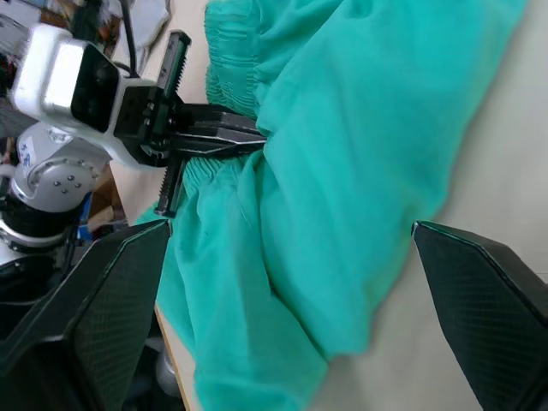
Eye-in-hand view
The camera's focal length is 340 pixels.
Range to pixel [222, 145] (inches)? Approximately 8.1 in.
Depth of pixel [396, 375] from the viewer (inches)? Approximately 4.9 in.
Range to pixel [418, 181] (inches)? Approximately 4.8 in.
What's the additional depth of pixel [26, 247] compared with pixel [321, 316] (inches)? Approximately 6.5 in.
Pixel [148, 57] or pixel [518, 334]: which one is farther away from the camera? Pixel [148, 57].
